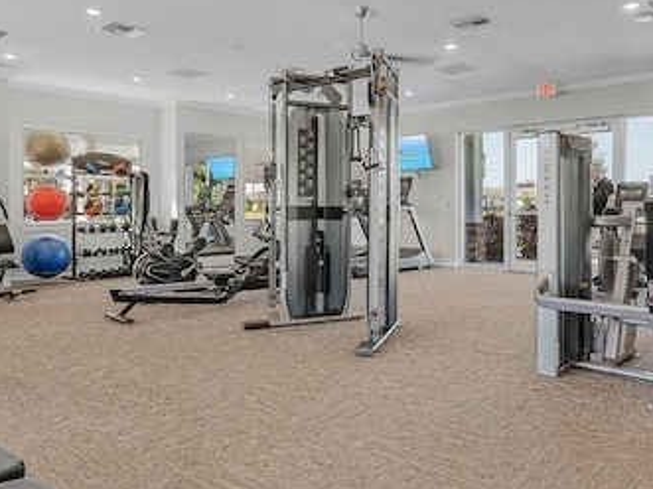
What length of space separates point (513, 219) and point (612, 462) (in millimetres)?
7042

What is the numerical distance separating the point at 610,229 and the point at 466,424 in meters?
1.77

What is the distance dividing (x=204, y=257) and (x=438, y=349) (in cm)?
612

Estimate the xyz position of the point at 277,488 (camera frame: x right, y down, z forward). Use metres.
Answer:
(-0.18, 0.95, 2.34)

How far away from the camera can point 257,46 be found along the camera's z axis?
661 cm

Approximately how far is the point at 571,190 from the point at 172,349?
310 centimetres

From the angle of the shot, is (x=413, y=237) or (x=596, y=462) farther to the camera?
(x=413, y=237)

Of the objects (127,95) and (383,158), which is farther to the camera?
(127,95)

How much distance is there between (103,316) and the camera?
587 centimetres

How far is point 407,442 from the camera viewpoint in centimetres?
272

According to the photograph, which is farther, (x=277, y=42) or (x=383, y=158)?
(x=277, y=42)

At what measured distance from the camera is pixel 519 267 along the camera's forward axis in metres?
9.08

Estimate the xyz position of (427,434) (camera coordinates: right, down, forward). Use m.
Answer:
(0.49, 0.91, 2.80)

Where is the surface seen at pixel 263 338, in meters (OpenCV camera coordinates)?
(-0.50, 0.76, 4.85)

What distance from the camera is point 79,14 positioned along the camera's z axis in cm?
569

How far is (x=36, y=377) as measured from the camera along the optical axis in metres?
3.87

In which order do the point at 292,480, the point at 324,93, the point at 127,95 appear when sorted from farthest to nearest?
the point at 127,95 → the point at 324,93 → the point at 292,480

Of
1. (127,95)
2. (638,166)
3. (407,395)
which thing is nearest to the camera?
(407,395)

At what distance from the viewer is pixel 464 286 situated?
7.56m

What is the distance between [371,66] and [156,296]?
2.89m

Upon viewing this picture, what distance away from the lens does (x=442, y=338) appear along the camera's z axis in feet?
15.6

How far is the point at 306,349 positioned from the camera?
14.6ft

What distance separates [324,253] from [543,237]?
2405mm
